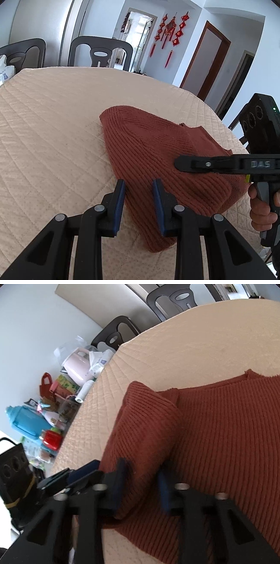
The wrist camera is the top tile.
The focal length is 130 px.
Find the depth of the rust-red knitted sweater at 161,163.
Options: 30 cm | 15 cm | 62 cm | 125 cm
15 cm
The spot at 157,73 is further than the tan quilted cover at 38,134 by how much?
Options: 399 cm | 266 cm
266 cm
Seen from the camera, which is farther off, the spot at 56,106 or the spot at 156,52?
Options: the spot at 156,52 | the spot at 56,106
the spot at 156,52
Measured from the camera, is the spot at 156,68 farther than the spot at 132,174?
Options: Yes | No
Yes
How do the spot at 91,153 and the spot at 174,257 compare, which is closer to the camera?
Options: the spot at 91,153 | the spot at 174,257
the spot at 174,257
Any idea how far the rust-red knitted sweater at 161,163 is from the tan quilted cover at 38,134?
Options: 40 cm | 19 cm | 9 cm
19 cm
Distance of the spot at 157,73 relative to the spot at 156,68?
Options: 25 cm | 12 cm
12 cm
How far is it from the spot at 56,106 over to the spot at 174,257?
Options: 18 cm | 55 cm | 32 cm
32 cm
